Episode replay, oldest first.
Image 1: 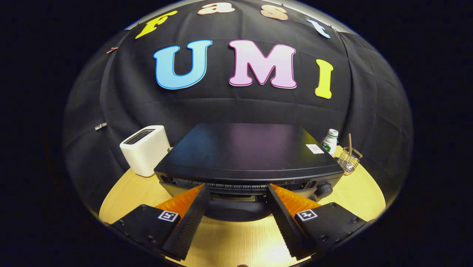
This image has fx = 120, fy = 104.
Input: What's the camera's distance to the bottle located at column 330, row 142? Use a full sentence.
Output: Looking through the camera, the bottle located at column 330, row 142 is about 13.1 inches away.
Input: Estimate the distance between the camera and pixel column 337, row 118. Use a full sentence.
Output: The camera sees pixel column 337, row 118 at a depth of 26.8 inches.
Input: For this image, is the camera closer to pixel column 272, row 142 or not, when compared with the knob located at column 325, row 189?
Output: No.
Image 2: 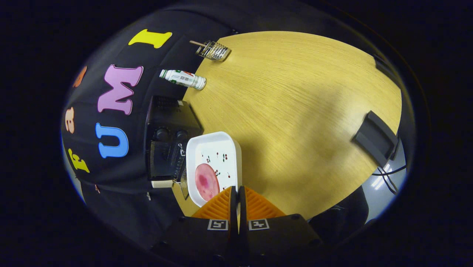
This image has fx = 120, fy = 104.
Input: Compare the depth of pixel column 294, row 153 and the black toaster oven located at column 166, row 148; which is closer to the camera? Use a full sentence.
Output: The nearer to the camera, of pixel column 294, row 153 and the black toaster oven located at column 166, row 148, is pixel column 294, row 153.
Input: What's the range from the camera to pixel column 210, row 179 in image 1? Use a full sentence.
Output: Pixel column 210, row 179 in image 1 lies at roughly 6.0 inches from the camera.
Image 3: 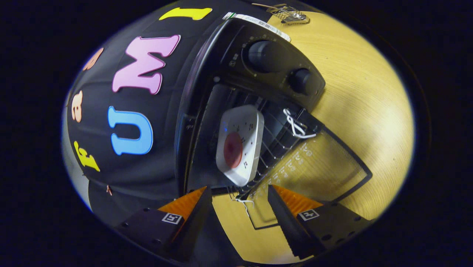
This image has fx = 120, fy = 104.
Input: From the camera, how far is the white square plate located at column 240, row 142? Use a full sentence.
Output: The depth at the white square plate located at column 240, row 142 is 8.8 inches.
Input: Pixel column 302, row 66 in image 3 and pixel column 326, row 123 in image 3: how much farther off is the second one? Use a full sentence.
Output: The distance from the camera to pixel column 326, row 123 in image 3 exceeds that to pixel column 302, row 66 in image 3 by 2.5 inches.
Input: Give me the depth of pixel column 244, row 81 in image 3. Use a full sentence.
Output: The distance from the camera to pixel column 244, row 81 in image 3 is 3.9 inches.
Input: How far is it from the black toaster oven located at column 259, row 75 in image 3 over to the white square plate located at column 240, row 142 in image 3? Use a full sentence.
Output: The distance from the black toaster oven located at column 259, row 75 in image 3 to the white square plate located at column 240, row 142 in image 3 is 5.8 inches.
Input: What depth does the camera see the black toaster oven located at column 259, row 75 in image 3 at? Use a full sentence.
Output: In camera coordinates, the black toaster oven located at column 259, row 75 in image 3 has a depth of 3.8 inches.
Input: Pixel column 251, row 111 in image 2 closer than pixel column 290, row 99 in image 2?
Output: No.
